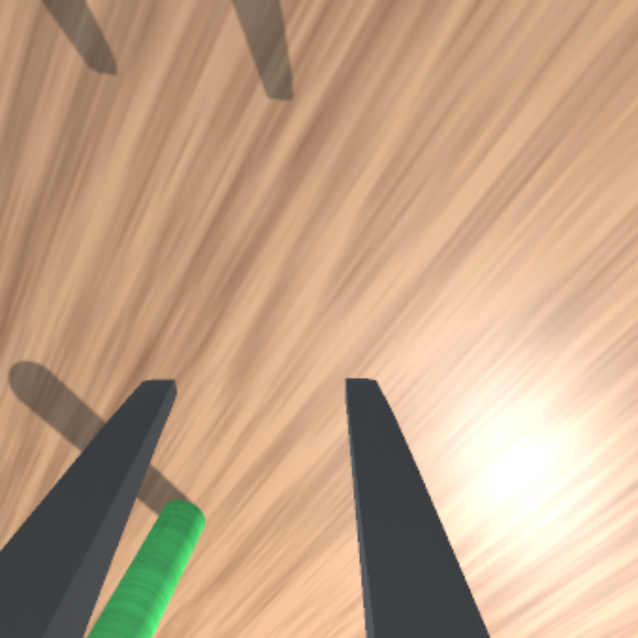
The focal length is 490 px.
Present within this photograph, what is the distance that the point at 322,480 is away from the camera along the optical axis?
19.2 centimetres

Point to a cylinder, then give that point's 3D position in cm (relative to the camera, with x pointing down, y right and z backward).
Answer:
(128, 625), at (10.2, -6.3, -15.6)

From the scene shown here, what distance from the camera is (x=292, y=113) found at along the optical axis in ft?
0.469

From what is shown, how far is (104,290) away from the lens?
0.174m

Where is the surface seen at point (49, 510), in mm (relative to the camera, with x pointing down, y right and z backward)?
(28, -39, -69)

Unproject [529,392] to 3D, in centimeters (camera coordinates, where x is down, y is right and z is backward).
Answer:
(2.5, 7.0, -16.5)

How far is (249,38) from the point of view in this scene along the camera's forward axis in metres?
0.137

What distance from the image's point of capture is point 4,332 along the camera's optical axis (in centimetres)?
18.7

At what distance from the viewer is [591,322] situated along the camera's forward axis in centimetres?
15.3

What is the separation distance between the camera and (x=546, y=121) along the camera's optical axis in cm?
13.4

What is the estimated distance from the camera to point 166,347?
0.588 feet

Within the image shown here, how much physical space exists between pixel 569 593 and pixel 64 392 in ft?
0.718
